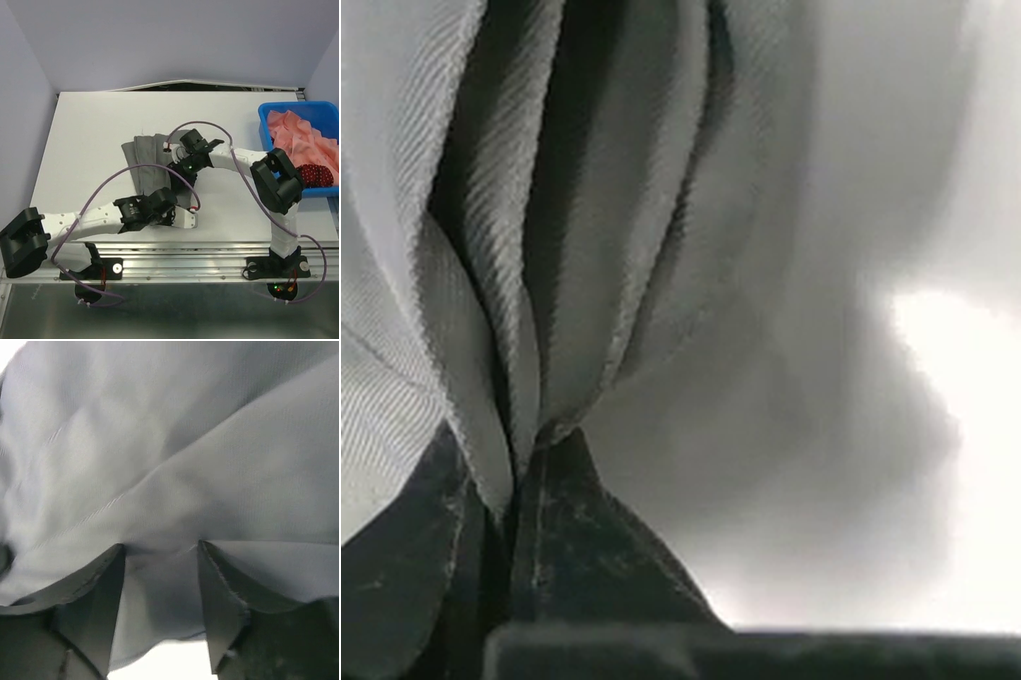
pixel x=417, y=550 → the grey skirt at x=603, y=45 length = 71 mm
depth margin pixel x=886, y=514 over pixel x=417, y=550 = 105 mm
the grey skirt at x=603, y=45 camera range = 131 mm
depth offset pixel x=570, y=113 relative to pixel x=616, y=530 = 31 mm
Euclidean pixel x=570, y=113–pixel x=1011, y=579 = 119 mm
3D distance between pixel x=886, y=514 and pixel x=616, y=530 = 107 mm
